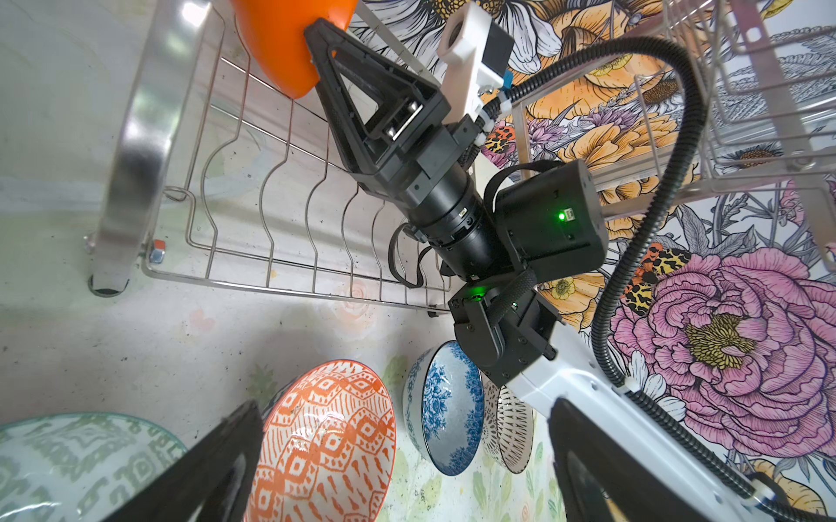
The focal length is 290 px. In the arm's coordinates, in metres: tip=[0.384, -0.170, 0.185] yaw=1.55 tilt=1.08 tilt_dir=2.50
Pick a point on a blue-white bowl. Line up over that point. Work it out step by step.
Blue-white bowl: pixel (445, 407)
Where the gripper would land: (219, 391)
Gap right in the picture ≈ 0.246 m
Gap up in the picture ≈ -0.032 m
Picture right, in the arm's axes = (cos(yaw), sin(yaw)) = (cos(1.55), sin(1.55)) = (0.021, 1.000)
Picture up, in the arm's axes = (-sin(yaw), cos(yaw)) = (-1.000, 0.021)
Move = gap right · picture right + gap up · picture up = 0.246 · (0.021, 1.000) + (-0.032) · (-1.000, 0.021) = (0.037, 0.245) m
Target = tip + move = (0.384, -0.170) + (0.037, 0.245) = (0.421, 0.075) m
Distance to move = √(0.037² + 0.245²) = 0.248 m
Lined up before moving (within 0.02 m)? 0.248 ≥ 0.02, so no
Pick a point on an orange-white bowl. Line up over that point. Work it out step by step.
Orange-white bowl: pixel (325, 447)
Where the gripper would land: (219, 391)
Gap right in the picture ≈ 0.083 m
Gap up in the picture ≈ -0.044 m
Picture right, in the arm's axes = (cos(yaw), sin(yaw)) = (cos(1.55), sin(1.55)) = (0.021, 1.000)
Picture up, in the arm's axes = (-sin(yaw), cos(yaw)) = (-1.000, 0.021)
Move = gap right · picture right + gap up · picture up = 0.083 · (0.021, 1.000) + (-0.044) · (-1.000, 0.021) = (0.046, 0.082) m
Target = tip + move = (0.384, -0.170) + (0.046, 0.082) = (0.430, -0.088) m
Distance to move = √(0.046² + 0.082²) = 0.094 m
Lined up before moving (within 0.02 m)? 0.094 ≥ 0.02, so no
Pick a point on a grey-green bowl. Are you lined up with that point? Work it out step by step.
Grey-green bowl: pixel (68, 466)
Where the gripper would land: (219, 391)
Gap right in the picture ≈ -0.064 m
Gap up in the picture ≈ -0.026 m
Picture right, in the arm's axes = (cos(yaw), sin(yaw)) = (cos(1.55), sin(1.55)) = (0.021, 1.000)
Picture up, in the arm's axes = (-sin(yaw), cos(yaw)) = (-1.000, 0.021)
Move = gap right · picture right + gap up · picture up = -0.064 · (0.021, 1.000) + (-0.026) · (-1.000, 0.021) = (0.025, -0.065) m
Target = tip + move = (0.384, -0.170) + (0.025, -0.065) = (0.409, -0.235) m
Distance to move = √(0.025² + (-0.065)²) = 0.070 m
Lined up (within 0.02 m)? 0.070 ≥ 0.02, so no
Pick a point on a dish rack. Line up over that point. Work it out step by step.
Dish rack: pixel (135, 149)
Where the gripper would land: (219, 391)
Gap right in the picture ≈ -0.078 m
Gap up in the picture ≈ 0.071 m
Picture right, in the arm's axes = (cos(yaw), sin(yaw)) = (cos(1.55), sin(1.55)) = (0.021, 1.000)
Picture up, in the arm's axes = (-sin(yaw), cos(yaw)) = (-1.000, 0.021)
Move = gap right · picture right + gap up · picture up = -0.078 · (0.021, 1.000) + 0.071 · (-1.000, 0.021) = (-0.073, -0.077) m
Target = tip + move = (0.384, -0.170) + (-0.073, -0.077) = (0.311, -0.247) m
Distance to move = √((-0.073)² + (-0.077)²) = 0.106 m
Lined up before moving (within 0.02 m)? 0.106 ≥ 0.02, so no
